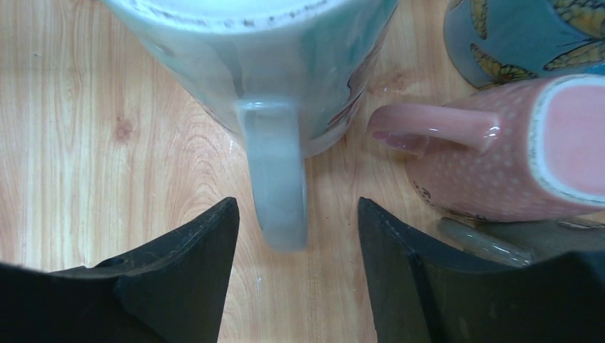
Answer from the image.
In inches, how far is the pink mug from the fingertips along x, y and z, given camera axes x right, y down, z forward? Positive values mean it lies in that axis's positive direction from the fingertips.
[3.1, -1.0, -1.7]
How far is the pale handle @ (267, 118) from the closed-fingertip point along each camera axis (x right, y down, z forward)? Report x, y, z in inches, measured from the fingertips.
[-0.1, -1.3, -2.2]
